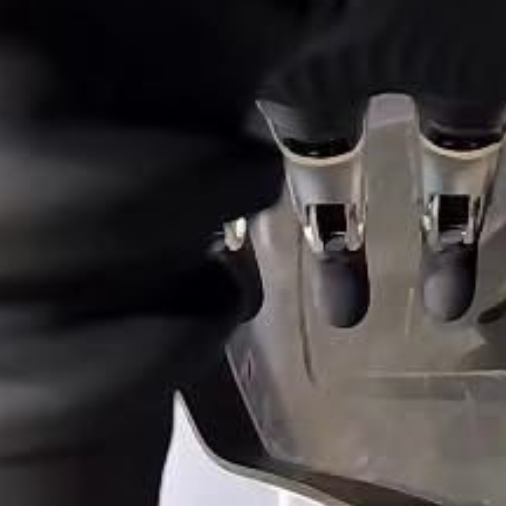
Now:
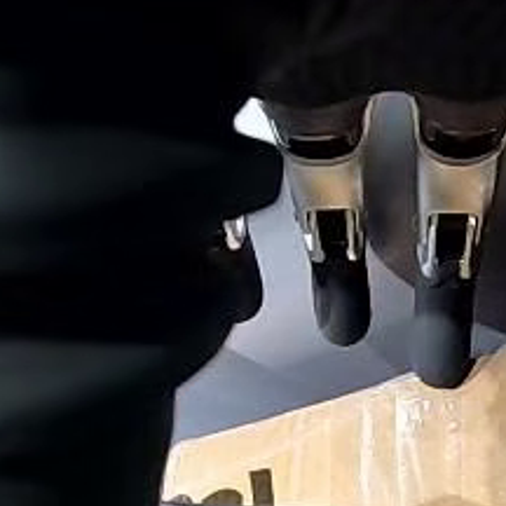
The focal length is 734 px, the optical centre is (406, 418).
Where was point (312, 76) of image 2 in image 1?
on the gripper
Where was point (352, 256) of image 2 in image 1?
on the gripper
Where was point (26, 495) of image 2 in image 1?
on the gripper
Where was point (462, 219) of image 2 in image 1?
on the gripper
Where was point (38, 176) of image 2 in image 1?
on the gripper
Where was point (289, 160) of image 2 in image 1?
on the gripper
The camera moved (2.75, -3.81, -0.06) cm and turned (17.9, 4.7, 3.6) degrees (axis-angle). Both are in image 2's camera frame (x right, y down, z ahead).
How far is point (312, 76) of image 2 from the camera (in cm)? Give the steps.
Match in image 1: it moves with the camera, so can't triangulate
Estimated depth ≈ 7.6 cm
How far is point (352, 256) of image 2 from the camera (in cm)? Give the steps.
Match in image 1: it moves with the camera, so can't triangulate
Estimated depth ≈ 16.1 cm
